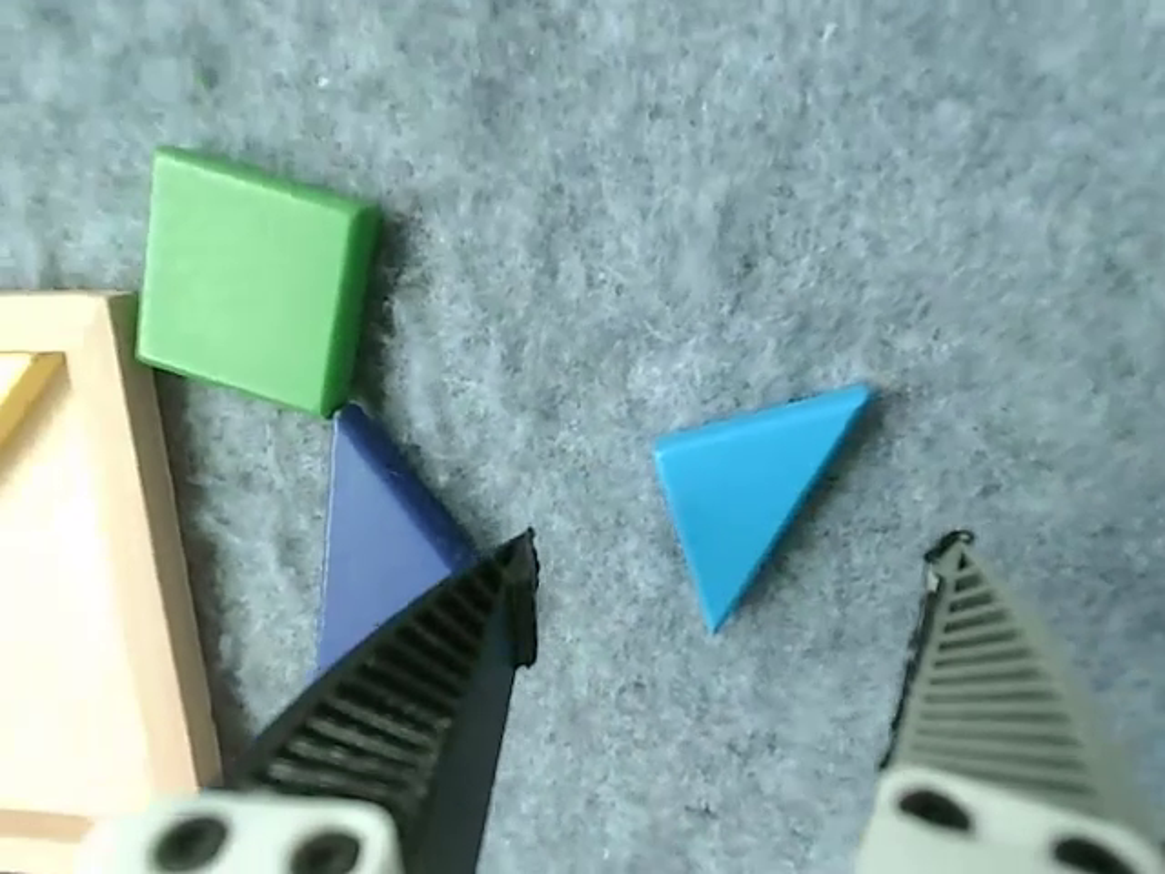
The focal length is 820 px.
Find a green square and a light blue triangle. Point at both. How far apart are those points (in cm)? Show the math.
Green square: pixel (257, 277), depth ≈ 12.8 cm
Light blue triangle: pixel (747, 488), depth ≈ 12.8 cm
Difference in the image plane ≈ 8.3 cm
Depth difference = 12.8 - 12.8 = 0.0 cm
Straight-line distance = √(difference in the image plane² + depth difference²) = √(8.3² + 0.0²) = 8.3 cm
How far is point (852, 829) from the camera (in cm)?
15.2
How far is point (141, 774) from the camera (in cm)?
16.9
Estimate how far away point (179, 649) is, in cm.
15.4
